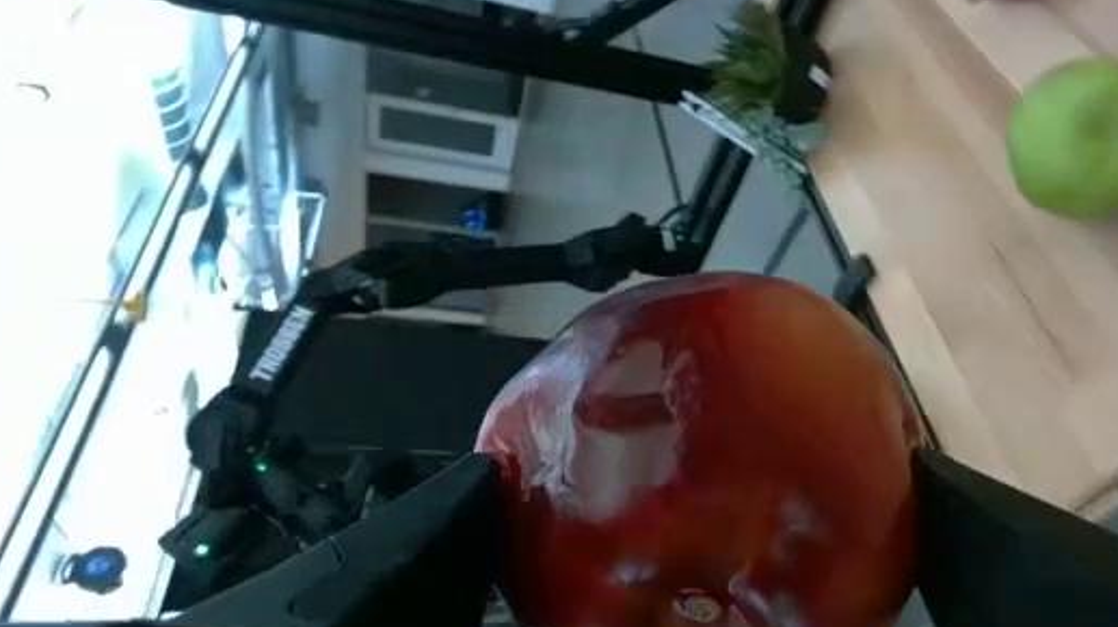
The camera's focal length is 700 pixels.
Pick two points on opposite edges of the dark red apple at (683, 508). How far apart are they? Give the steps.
True span: about 5.5 cm
Opposite edges: (507, 508), (915, 508)
Apparent span = 915 - 507 = 408 px
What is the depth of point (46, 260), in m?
3.031
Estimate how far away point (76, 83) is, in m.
3.174
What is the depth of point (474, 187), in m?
5.592
